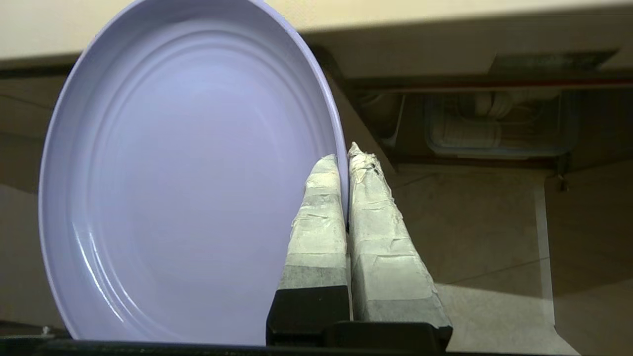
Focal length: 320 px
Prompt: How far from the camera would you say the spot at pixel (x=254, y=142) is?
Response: About 16 centimeters.

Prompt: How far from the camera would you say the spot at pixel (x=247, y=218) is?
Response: About 16 centimeters.

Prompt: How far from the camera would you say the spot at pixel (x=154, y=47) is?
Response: About 18 centimeters.

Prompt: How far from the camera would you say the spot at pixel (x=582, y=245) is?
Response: About 67 centimeters.

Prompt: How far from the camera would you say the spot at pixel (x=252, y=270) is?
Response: About 16 centimeters.

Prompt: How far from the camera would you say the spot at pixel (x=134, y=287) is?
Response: About 18 centimeters.

